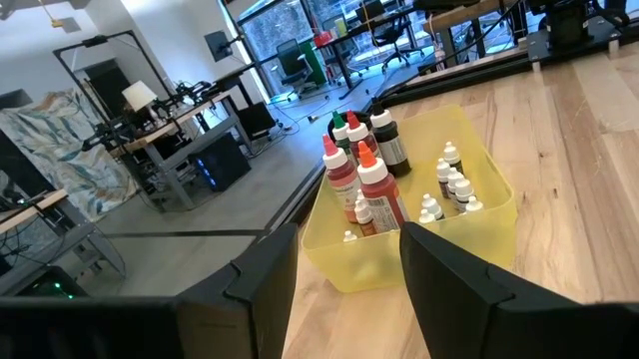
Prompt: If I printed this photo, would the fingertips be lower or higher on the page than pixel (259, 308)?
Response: higher

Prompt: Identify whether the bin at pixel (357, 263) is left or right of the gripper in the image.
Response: right

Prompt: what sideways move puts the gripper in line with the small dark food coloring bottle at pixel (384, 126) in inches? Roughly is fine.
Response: right: 3 inches

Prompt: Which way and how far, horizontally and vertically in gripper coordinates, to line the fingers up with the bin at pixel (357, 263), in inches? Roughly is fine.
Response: right: 1 inch and down: 4 inches

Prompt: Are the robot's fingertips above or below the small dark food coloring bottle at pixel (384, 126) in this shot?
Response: below

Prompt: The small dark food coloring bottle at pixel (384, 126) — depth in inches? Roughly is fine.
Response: approx. 17 inches

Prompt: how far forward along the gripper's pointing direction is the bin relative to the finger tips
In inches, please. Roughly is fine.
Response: approx. 6 inches

